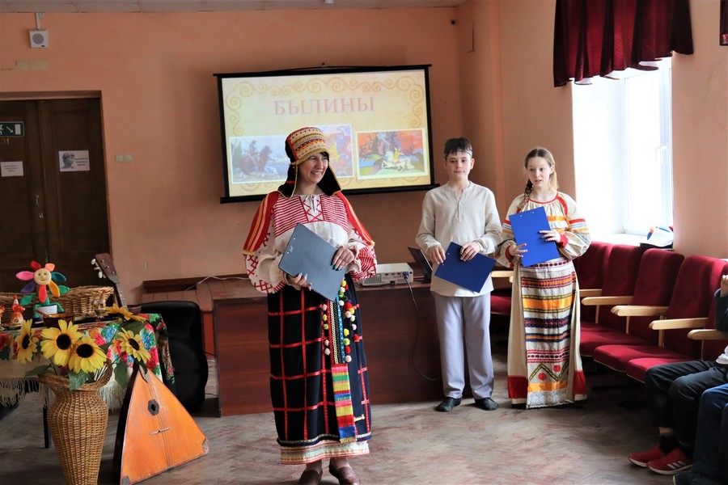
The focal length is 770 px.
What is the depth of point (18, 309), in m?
3.613
